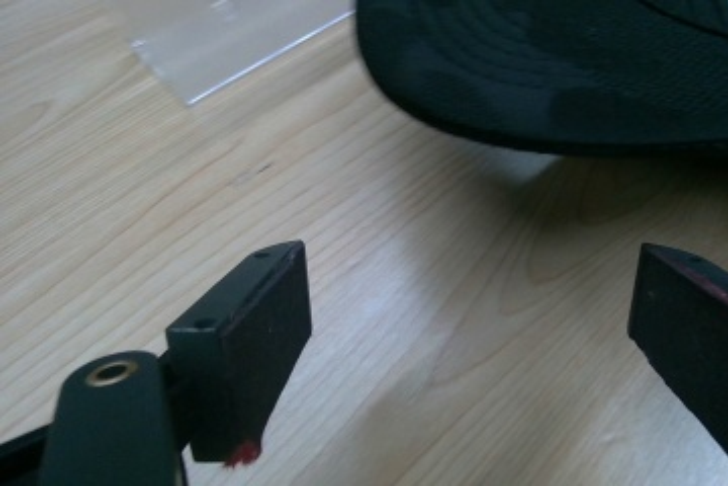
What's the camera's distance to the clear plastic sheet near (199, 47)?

8.5 inches.

